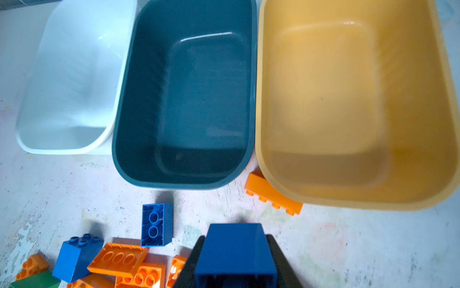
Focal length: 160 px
[request] In this image, is the blue block located at (157, 213) narrower than 60 mm?
1. Yes 2. No
[reply] 1
[request] How far is the blue block located at (157, 213) from where the picture was taken?
1. 209 mm 2. 379 mm
[reply] 1
[request] Judging from the image, how far is the blue block located at (157, 213) from the studded blue brick located at (235, 260)?
1. 176 mm 2. 80 mm
[reply] 1
[request] Can you estimate how far the yellow tub located at (357, 114) is from the orange brick located at (118, 260)?
1. 177 mm 2. 354 mm
[reply] 2
[request] What distance is the studded blue brick located at (235, 260) from the camera at?
1. 68 mm 2. 44 mm
[reply] 1
[request] How far does the orange brick located at (118, 260) lie from the point of view of this shot?
1. 212 mm 2. 102 mm
[reply] 1
